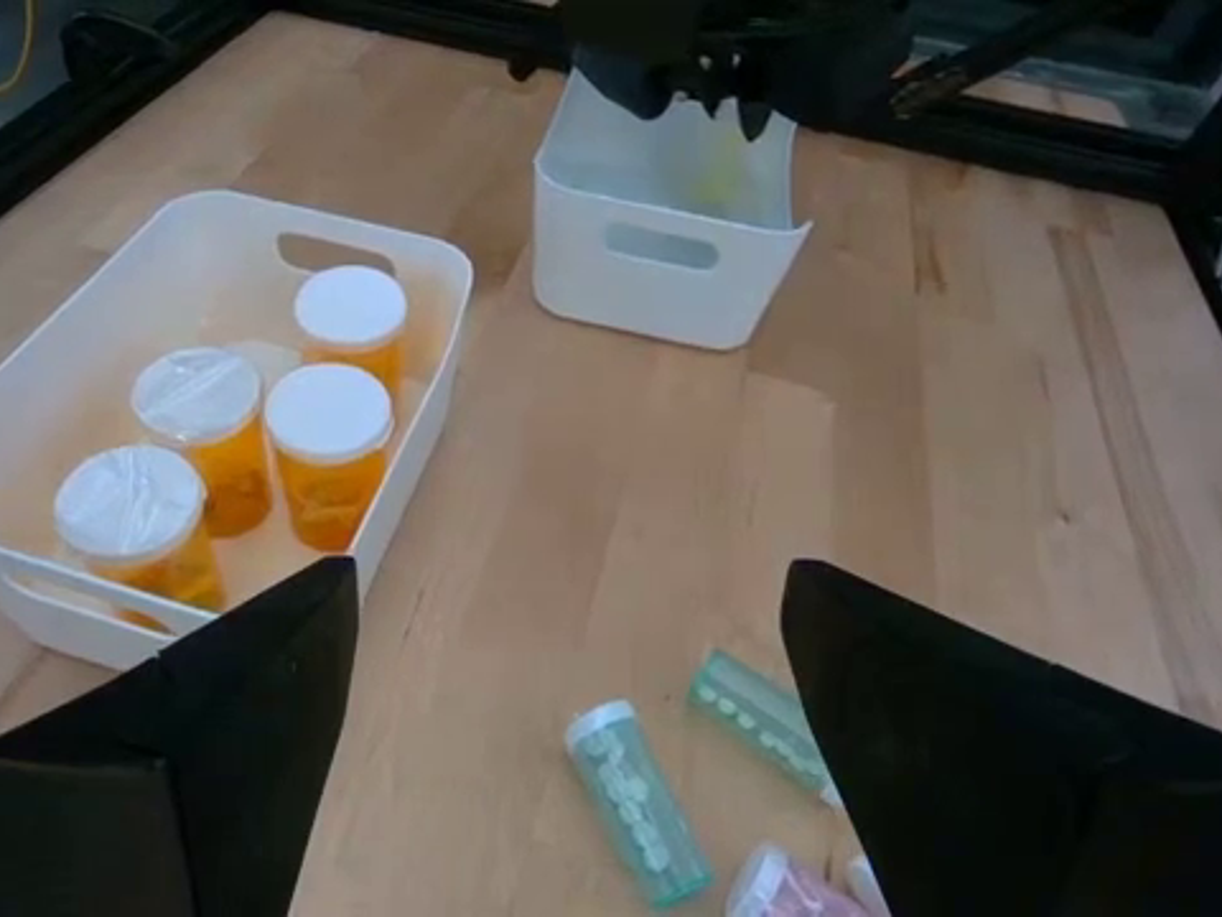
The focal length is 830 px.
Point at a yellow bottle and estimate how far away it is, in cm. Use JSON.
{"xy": [329, 419], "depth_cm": 30.2}
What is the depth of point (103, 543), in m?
0.258
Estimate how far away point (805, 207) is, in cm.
57.1
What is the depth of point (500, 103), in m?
0.634
